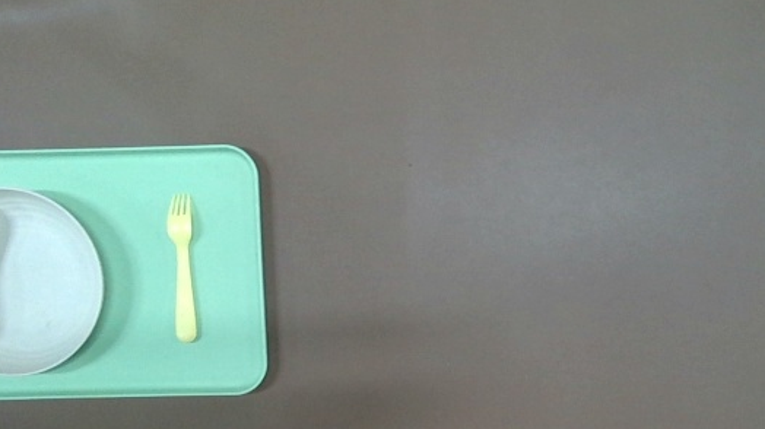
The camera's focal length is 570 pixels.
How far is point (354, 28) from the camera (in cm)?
58.3
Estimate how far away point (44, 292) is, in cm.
60.4
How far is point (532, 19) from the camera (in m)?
0.580
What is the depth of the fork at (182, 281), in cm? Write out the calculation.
Physical span ~ 15.7 cm
Edges: (178, 194), (185, 341)
Apparent span = sqrt((185 - 178)**2 + (341 - 194)**2) = 147 px
Distance from the camera = focal length * physical span / apparent span = 570 * 15.7 / 147 = 60.9 cm
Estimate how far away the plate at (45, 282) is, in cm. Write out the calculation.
Physical span ~ 18.5 cm
Edges: (45, 197), (45, 369)
Apparent span = 369 - 197 = 172 px
Distance from the camera = focal length * physical span / apparent span = 570 * 18.5 / 172 = 61.3 cm
